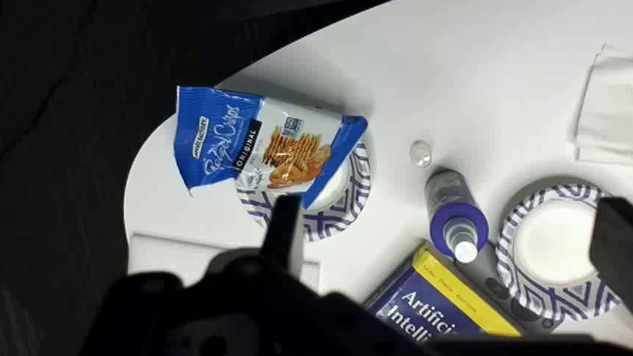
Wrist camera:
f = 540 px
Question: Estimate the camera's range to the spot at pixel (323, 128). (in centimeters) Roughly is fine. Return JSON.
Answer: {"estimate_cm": 56}

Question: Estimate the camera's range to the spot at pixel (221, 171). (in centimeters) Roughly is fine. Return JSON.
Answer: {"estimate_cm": 58}

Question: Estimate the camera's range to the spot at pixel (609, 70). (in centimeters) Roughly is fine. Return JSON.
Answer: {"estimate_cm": 54}

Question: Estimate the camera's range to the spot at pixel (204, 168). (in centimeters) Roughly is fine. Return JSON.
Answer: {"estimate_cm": 58}

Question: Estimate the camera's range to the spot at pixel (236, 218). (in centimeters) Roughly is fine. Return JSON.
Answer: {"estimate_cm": 66}

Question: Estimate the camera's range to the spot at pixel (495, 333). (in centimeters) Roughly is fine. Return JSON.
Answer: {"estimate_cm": 59}

